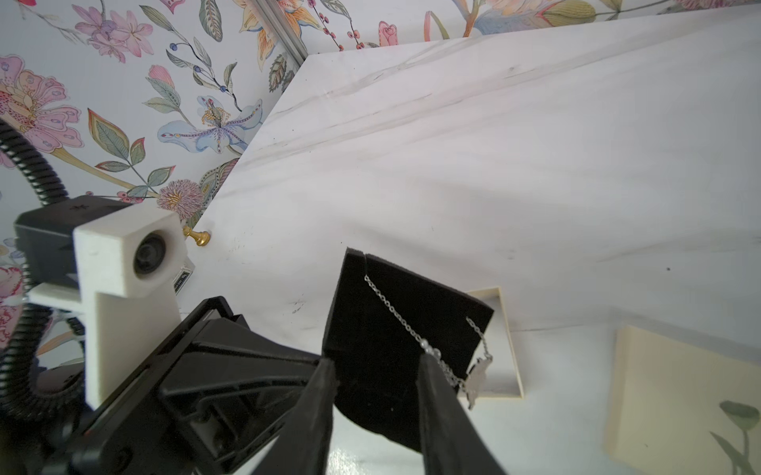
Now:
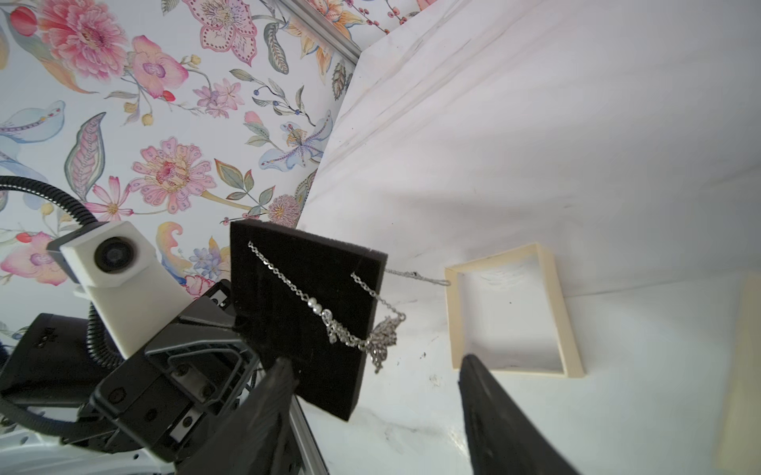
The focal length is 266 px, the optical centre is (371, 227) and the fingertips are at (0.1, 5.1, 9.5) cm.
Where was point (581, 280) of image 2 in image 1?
[521, 319]
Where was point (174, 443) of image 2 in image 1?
out of view
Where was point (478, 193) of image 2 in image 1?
[436, 232]
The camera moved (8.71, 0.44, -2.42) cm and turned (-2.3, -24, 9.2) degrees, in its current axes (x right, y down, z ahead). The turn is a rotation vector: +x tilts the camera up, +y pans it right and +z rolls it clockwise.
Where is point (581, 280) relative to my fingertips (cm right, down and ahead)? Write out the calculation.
In image 1: (521, 319)
Lens distortion: small
Corrected for the turn = (521, 319) rotated by (2.3, 24, -9.2) degrees = (746, 299)
Disparity in x = 746 − 581 = 165 px
Pixels from centre = 746 − 371 = 375 px
Depth = (focal length × move right − pixels from centre × move ahead) / disparity = (266 × 8.71 − 375 × (-2.42)) / 165 = (2316.86 − (-907.5)) / 165 = 3224.36 / 165 = 19.5 cm
Right of the camera ≈ 15.4 cm
Down from the camera ≈ 3.7 cm
From the fingertips = (right, down, depth) − fingertips = (15.4, 3.7, 19.5) − (0.1, 5.1, 9.5) = (15.3, -1.4, 10.0) cm
Is that point where the fingertips would close? no
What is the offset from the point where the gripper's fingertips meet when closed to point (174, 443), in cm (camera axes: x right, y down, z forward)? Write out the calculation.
In image 1: out of view, so can't triangulate
Depth by eye ≈ 16.4 cm
Right of the camera ≈ -12.1 cm
Down from the camera ≈ 12.5 cm
From the fingertips = (right, down, depth) − fingertips = (-12.1, 12.5, 16.4) − (0.1, 5.1, 9.5) = (-12.2, 7.4, 6.9) cm
Is that point where the fingertips would close? no
